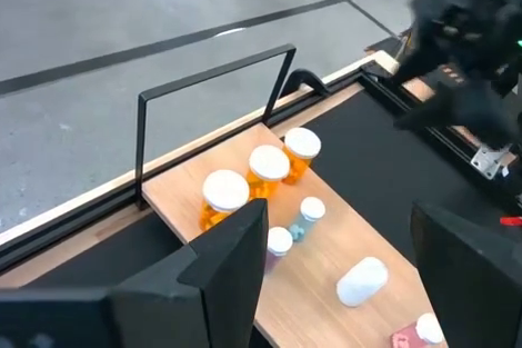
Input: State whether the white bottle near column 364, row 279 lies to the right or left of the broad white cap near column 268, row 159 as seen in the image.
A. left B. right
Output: B
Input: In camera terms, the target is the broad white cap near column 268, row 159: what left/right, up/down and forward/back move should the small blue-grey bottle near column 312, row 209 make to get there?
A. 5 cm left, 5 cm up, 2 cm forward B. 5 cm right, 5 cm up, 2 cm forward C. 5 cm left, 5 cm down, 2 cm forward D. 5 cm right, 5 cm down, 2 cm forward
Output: A
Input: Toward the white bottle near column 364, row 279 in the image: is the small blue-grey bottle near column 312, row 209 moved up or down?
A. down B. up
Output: A
